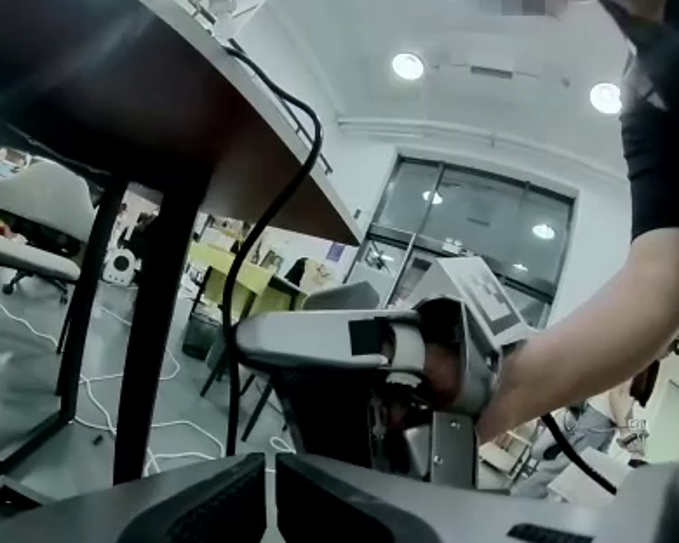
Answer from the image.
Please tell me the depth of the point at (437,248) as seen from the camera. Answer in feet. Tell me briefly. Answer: Close to 15.6 feet.
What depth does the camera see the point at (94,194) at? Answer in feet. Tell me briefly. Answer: Roughly 4.2 feet from the viewpoint.
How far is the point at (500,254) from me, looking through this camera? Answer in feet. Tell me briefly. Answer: Around 14.6 feet.
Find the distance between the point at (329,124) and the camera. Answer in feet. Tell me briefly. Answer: Close to 17.9 feet.
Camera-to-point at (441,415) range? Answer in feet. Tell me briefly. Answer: Roughly 0.4 feet from the viewpoint.
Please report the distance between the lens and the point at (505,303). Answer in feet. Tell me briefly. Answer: Roughly 0.6 feet from the viewpoint.
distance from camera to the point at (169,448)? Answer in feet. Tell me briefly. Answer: 2.0 feet, roughly.
